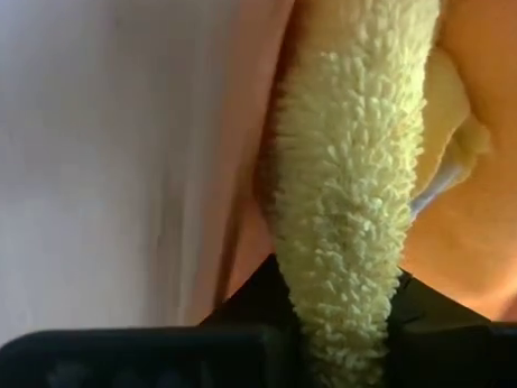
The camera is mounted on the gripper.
- From the wrist camera's point of view, how high or low is the yellow microfiber towel at column 349, row 175 relative to the gripper's aim? (in centimeters) A rough figure will do.
= 3 up
- How far off is the yellow microfiber towel at column 349, row 175 from whoever took this picture? (in centimeters) A rough figure will do. Just the number.
= 7
